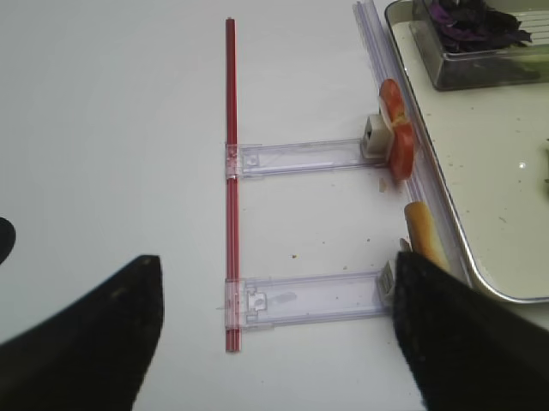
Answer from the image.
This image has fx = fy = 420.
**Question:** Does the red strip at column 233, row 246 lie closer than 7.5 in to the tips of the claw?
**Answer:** no

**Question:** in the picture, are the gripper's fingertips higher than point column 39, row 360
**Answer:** yes

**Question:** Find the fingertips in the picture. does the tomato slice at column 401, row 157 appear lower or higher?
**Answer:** higher

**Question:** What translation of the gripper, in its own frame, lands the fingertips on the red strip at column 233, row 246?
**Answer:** left 1.4 in, then down 4.3 in, then forward 8.4 in

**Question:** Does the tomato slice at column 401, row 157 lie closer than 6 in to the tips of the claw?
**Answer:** no

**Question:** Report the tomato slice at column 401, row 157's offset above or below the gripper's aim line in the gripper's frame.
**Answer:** down 1.4 in

